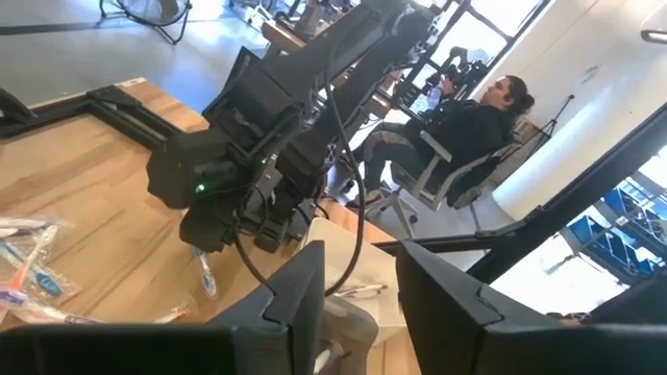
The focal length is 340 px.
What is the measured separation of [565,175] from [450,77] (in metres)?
2.84

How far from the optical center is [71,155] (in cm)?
48.5

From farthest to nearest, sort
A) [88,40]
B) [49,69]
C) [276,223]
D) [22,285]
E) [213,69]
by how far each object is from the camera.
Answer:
[213,69], [88,40], [49,69], [276,223], [22,285]

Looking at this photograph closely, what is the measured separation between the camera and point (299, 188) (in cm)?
56.7

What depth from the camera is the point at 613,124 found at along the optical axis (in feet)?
12.07

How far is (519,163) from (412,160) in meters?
2.93

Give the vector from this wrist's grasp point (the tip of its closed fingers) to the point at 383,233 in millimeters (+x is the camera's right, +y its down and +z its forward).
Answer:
(100, 82, 680)

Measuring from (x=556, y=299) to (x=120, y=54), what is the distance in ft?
14.01

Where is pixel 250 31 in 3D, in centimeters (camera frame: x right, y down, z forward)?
(-102.5, -191.9, 404.9)

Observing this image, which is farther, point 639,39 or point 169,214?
point 639,39

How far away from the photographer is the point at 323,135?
0.53m

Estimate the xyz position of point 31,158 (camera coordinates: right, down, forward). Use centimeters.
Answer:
(-40.7, -4.3, 44.7)

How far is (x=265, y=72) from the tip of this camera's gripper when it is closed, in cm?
30.2

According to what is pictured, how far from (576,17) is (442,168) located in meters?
3.13

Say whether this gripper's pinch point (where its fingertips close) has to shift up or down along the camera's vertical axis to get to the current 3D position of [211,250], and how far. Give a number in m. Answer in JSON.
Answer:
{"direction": "down", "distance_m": 0.049}

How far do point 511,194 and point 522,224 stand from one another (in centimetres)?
430.7

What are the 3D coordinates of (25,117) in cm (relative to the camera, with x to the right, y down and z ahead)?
(-43.0, -10.2, 46.3)

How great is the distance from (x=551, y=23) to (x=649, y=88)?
4.013 feet

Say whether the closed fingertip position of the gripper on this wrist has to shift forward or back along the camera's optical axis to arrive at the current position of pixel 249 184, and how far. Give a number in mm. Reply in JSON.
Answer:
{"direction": "forward", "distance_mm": 281}

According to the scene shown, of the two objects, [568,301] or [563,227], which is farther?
[568,301]

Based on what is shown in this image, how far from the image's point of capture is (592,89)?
150.31 inches

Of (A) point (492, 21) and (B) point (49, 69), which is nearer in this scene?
(B) point (49, 69)

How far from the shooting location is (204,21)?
354.2cm

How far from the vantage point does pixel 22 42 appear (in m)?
1.86

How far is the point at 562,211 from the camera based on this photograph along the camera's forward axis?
0.51 metres

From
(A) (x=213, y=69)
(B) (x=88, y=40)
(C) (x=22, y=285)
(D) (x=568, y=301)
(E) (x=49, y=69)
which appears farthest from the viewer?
(D) (x=568, y=301)

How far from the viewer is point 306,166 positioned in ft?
1.76
